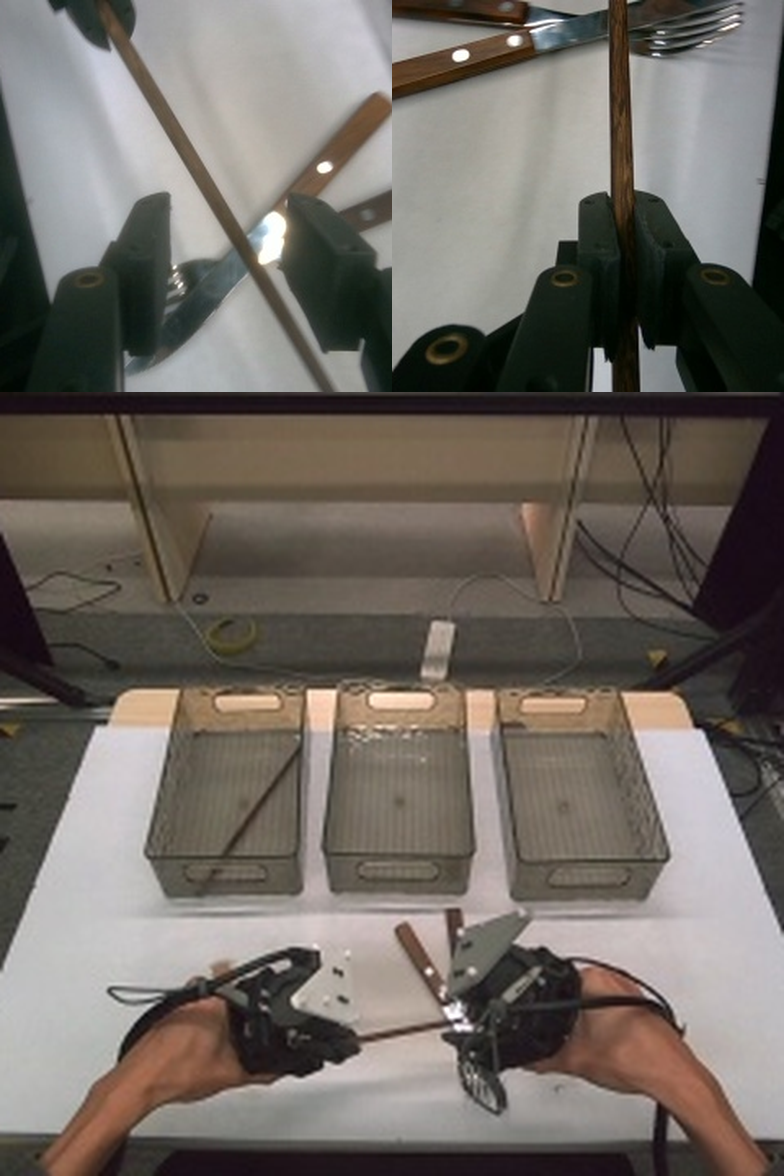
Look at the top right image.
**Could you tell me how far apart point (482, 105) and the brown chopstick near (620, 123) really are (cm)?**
It's about 10.1 centimetres.

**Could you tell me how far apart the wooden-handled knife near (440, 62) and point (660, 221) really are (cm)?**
It's about 14.4 centimetres.

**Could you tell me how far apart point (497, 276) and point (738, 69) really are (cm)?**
It's about 15.4 centimetres.

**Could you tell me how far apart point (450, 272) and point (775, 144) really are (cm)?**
It's about 20.9 centimetres.

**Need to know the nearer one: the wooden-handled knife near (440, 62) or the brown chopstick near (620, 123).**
The brown chopstick is closest.

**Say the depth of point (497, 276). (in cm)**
Around 15.8 centimetres.

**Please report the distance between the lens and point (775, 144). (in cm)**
That's 23.0 centimetres.

